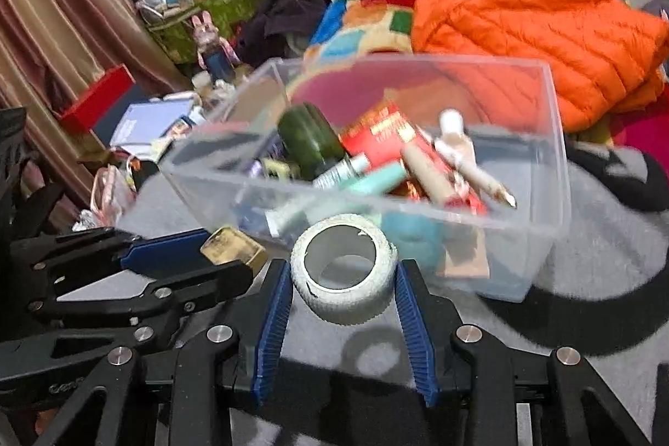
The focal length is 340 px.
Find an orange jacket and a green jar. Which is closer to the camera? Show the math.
Orange jacket: at (604, 49), depth: about 32.7 cm
Green jar: at (312, 143), depth: about 25.7 cm
Compare the depths: 25.7 < 32.7
Closer: green jar
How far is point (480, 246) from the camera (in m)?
0.143
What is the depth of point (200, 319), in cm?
20.7
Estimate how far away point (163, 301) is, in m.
0.114
